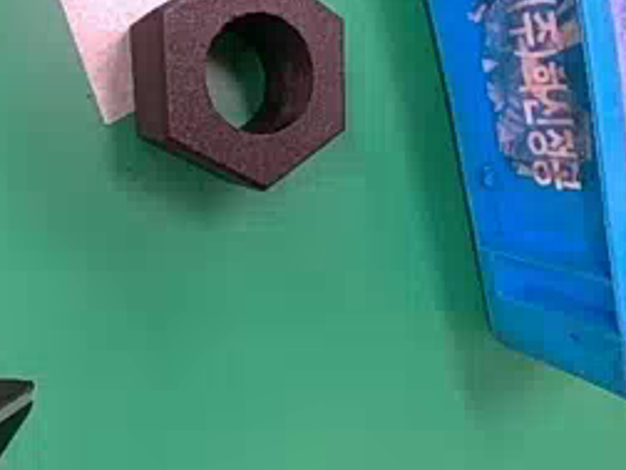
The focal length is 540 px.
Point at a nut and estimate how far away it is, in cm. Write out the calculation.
Pixel: (249, 3)
Opposite edges: (155, 141), (328, 11)
Apparent size = sqrt((328 - 155)^2 + (141 - 11)^2) = 216 px
Actual size ≈ 9.5 cm
Distance = focal length * actual size / apparent size = 540 * 9.5 / 216 = 23.8 cm
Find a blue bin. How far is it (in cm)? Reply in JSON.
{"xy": [619, 287], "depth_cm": 27.3}
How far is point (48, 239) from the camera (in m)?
0.240
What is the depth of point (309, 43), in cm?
23.5
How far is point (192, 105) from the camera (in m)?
0.212
